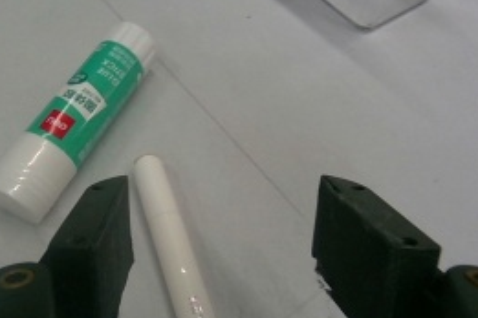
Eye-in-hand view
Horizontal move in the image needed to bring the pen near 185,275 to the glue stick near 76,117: left.
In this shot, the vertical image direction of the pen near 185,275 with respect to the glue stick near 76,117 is down.
